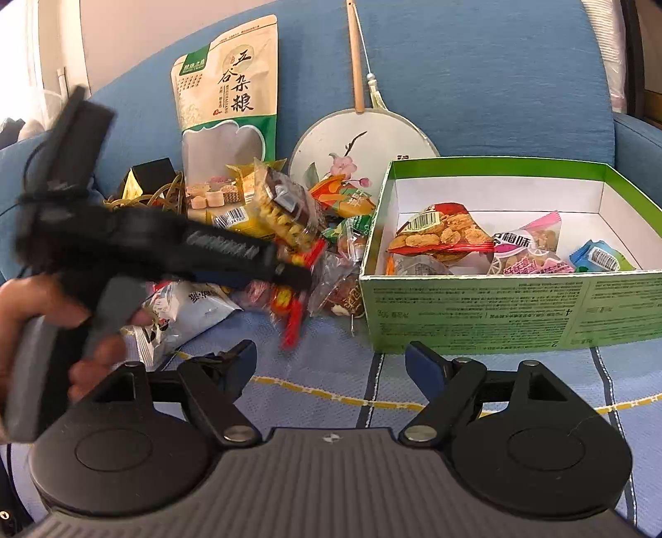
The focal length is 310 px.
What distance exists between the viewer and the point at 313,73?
0.34m

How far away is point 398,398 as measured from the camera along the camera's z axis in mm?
173

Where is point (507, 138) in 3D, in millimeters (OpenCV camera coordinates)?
(201, -154, 293)

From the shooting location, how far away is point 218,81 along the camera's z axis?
323mm

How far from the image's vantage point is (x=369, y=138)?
13.33 inches

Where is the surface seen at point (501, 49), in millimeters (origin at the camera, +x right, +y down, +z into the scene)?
(199, -265, 256)

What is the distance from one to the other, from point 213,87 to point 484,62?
338mm

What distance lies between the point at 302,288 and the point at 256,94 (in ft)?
0.89

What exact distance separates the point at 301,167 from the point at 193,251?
284mm

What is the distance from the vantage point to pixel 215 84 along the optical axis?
0.33 metres

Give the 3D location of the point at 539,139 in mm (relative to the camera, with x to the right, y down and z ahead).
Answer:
(240, -155, 278)

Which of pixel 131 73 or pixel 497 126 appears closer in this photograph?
pixel 497 126

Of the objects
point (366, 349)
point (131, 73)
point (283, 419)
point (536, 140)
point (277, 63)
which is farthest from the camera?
point (131, 73)

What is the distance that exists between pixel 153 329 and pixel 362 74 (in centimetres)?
33.6

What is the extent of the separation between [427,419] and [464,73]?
36.9 centimetres

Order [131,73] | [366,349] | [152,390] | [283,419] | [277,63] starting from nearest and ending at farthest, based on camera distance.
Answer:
[152,390], [283,419], [366,349], [277,63], [131,73]

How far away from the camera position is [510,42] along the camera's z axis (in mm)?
248

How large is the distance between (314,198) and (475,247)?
0.17 metres

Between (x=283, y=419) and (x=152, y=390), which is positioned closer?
(x=152, y=390)

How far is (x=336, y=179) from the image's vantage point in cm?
36.0

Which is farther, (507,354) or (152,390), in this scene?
(507,354)

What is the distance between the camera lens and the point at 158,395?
77 mm

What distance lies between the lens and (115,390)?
6.7cm
